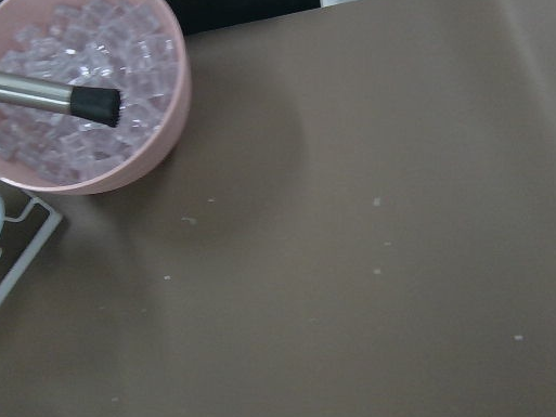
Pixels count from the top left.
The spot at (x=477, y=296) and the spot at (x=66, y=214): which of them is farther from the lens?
the spot at (x=66, y=214)

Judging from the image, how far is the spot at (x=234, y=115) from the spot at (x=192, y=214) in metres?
approximately 0.102 m

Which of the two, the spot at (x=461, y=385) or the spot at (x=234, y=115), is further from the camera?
the spot at (x=234, y=115)

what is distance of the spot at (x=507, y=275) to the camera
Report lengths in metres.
approximately 0.403 m

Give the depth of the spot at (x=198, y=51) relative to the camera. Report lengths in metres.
approximately 0.495 m

